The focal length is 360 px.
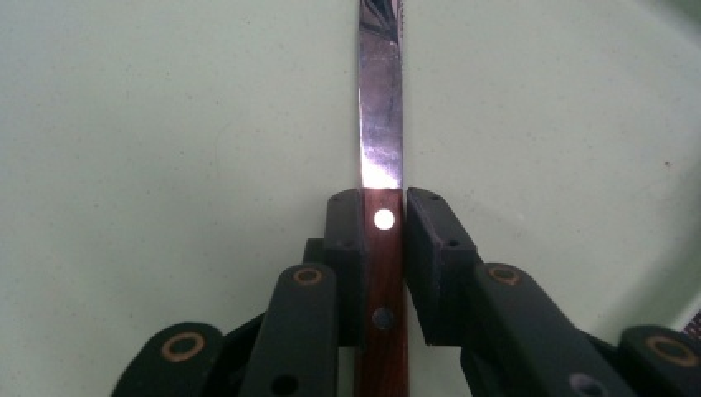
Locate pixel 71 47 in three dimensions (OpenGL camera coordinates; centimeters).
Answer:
(-10.3, 5.6, -13.2)

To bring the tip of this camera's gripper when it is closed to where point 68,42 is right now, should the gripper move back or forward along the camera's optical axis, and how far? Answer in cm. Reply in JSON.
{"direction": "forward", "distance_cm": 2.0}

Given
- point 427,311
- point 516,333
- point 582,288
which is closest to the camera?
point 516,333

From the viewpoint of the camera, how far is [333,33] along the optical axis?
126 mm

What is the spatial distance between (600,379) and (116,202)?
0.441 ft

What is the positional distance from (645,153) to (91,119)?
0.610ft

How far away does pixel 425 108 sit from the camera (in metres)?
0.119

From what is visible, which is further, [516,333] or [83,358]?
[83,358]

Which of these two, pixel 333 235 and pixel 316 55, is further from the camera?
pixel 316 55

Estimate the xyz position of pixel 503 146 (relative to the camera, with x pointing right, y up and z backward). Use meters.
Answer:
(0.050, 0.017, -0.116)

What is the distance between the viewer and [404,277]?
0.093 metres

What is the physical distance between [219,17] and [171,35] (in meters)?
0.019

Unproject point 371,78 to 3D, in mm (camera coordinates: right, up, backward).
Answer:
(6, 35, -103)

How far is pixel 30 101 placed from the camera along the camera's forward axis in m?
0.129

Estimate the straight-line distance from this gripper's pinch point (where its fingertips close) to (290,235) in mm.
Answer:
28

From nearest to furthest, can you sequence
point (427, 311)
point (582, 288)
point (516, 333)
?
point (516, 333)
point (427, 311)
point (582, 288)

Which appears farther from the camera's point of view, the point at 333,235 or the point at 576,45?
the point at 576,45

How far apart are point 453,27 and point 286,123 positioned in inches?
2.62

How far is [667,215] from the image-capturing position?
0.109 meters

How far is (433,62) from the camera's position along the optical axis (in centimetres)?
12.2

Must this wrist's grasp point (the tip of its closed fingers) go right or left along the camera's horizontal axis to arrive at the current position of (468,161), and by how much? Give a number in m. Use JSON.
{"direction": "right", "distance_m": 0.030}

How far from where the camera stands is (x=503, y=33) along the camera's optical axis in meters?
0.122

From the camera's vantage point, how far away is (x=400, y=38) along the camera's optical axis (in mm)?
110

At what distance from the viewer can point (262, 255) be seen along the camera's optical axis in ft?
0.373

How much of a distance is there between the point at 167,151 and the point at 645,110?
0.519 ft

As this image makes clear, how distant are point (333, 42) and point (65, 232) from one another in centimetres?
11.1

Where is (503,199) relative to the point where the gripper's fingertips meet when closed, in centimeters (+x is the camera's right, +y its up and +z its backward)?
(4.0, 0.8, -0.1)
